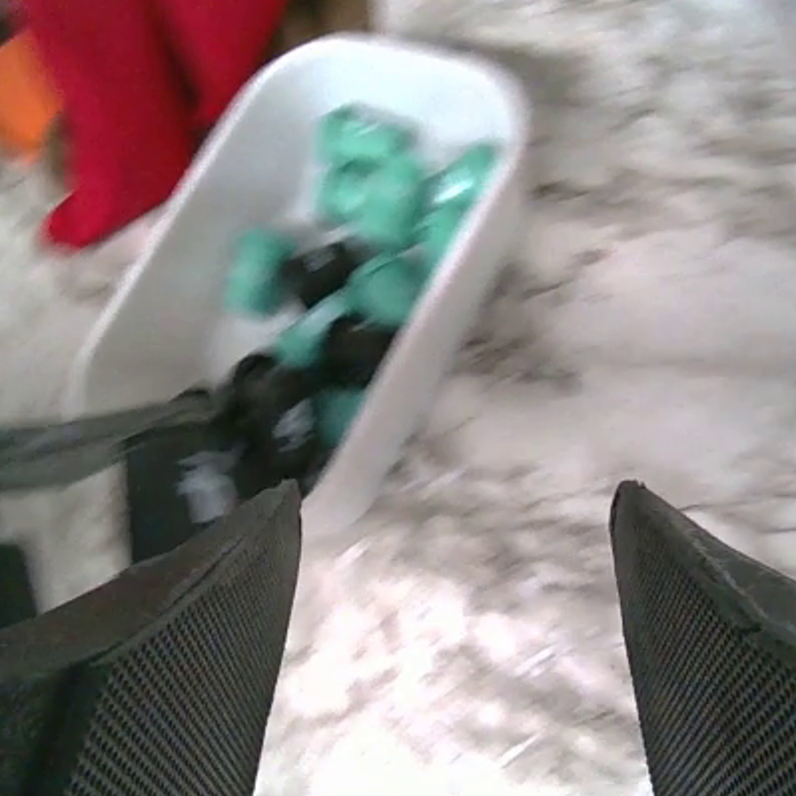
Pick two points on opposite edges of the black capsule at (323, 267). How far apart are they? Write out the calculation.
Actual size ≈ 3.9 cm
Endpoints: (287, 289), (354, 249)
Apparent size = √((354 - 287)² + (289 - 249)²) = 78 px
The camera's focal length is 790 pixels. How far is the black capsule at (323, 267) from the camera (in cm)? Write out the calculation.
Distance from the camera = focal length · actual size / apparent size = 790 · 3.9 / 78 = 39.5 cm
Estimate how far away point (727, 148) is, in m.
0.378
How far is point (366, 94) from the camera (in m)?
0.417
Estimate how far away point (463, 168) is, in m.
0.383
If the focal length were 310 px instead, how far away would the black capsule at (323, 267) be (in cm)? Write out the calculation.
Distance from the camera = focal length · actual size / apparent size = 310 · 3.9 / 78 = 15.5 cm
